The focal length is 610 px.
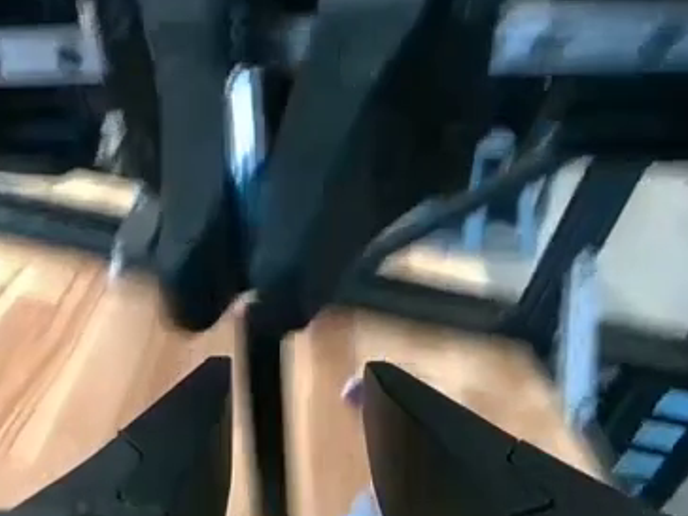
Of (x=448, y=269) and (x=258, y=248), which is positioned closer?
(x=258, y=248)

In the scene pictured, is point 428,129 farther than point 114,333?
No

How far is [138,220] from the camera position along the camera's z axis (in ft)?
2.068

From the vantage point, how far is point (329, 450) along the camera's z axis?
1.446 feet

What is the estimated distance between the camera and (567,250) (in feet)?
2.004

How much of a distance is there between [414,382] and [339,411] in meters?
0.401

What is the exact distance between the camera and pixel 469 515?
0.229ft

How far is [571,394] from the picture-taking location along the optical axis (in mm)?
585

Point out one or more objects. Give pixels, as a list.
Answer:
- slim dark makeup brush (259, 450)

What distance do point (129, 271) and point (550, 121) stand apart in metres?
0.491

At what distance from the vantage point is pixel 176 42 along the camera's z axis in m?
0.098

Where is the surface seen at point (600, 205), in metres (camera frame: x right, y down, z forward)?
(0.226, -0.047, 0.590)

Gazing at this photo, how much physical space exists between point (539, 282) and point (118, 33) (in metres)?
0.568

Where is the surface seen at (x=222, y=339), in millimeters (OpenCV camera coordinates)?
(-108, 71, 527)

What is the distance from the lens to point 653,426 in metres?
0.708

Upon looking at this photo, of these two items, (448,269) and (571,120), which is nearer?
(571,120)

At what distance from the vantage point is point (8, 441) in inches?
13.88
